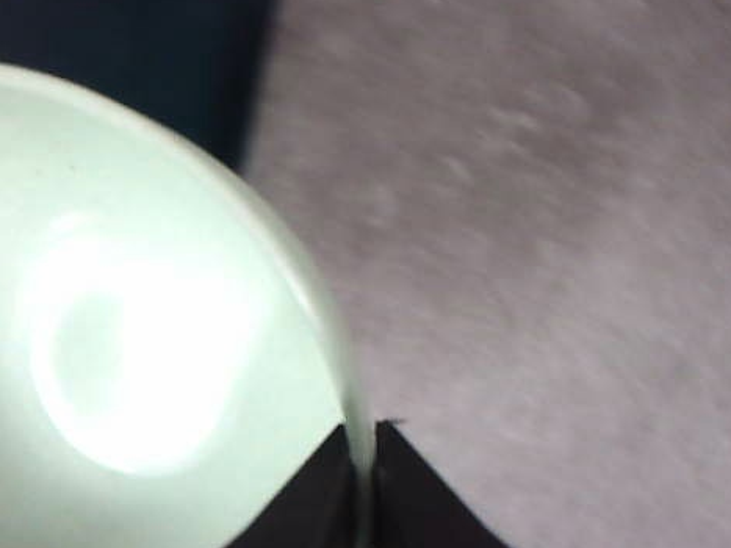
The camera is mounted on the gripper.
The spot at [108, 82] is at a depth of 25.6 cm.
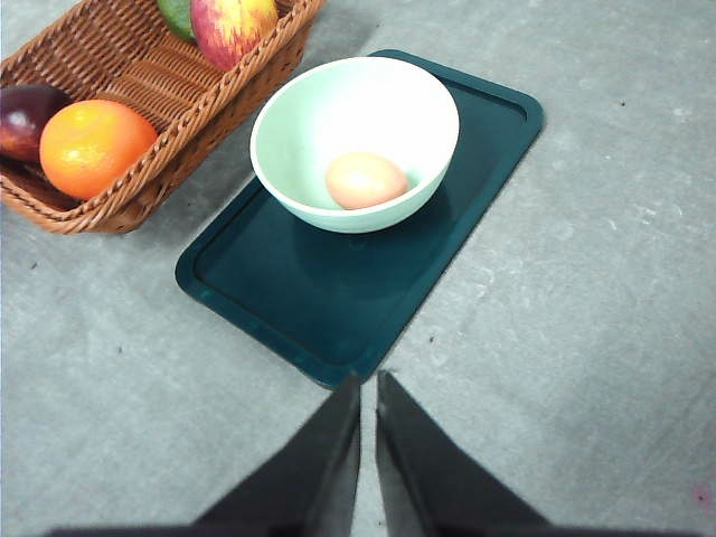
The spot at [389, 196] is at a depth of 32.4 cm.
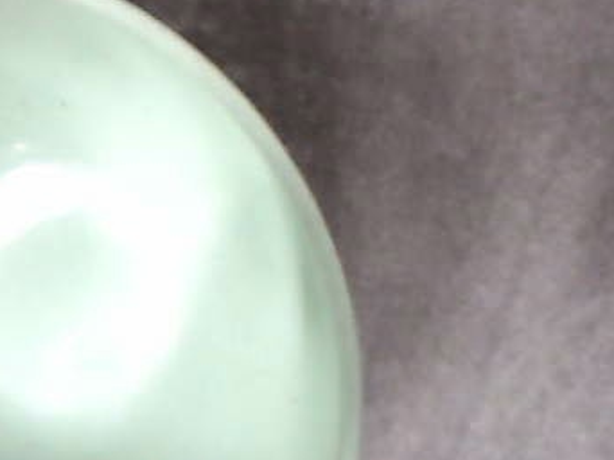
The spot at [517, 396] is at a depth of 17.3 cm.
